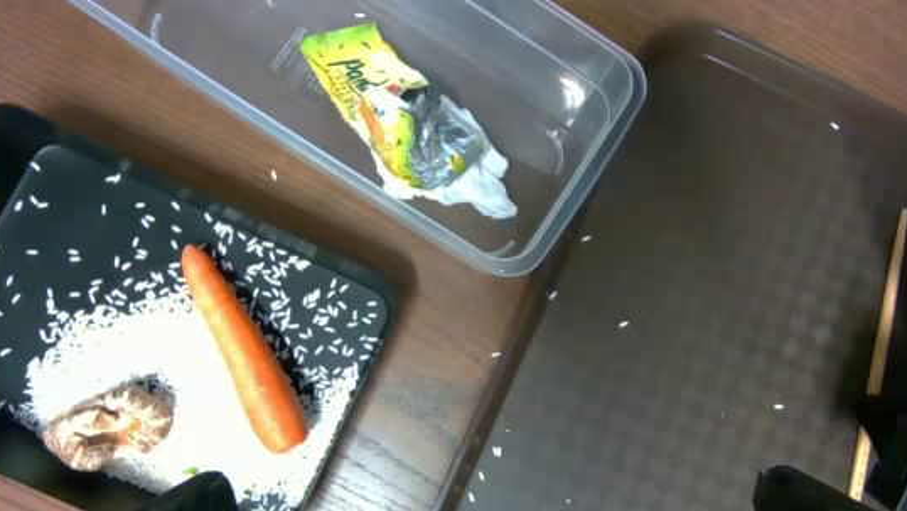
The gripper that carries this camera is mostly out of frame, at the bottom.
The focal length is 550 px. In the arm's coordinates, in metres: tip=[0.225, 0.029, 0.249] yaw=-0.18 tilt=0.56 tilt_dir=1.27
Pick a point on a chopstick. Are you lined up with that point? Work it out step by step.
Chopstick: pixel (887, 311)
Spot straight below the gripper: (462, 397)
Offset right in the picture ~ 0.287 m
Offset up in the picture ~ 0.059 m
Picture right, in the arm's axes = (cos(yaw), sin(yaw)) = (cos(-0.18), sin(-0.18)) = (0.984, -0.179)
Picture up, in the arm's axes = (-sin(yaw), cos(yaw)) = (0.179, 0.984)
Move = offset right * picture right + offset up * picture up = 0.287 * (0.984, -0.179) + 0.059 * (0.179, 0.984) = (0.293, 0.007) m
New position = tip + move = (0.225, 0.029) + (0.293, 0.007) = (0.518, 0.036) m
Length of the move = sqrt(0.293**2 + 0.007**2) = 0.293 m
Lined up (within 0.02 m)? 0.293 >= 0.02, so no
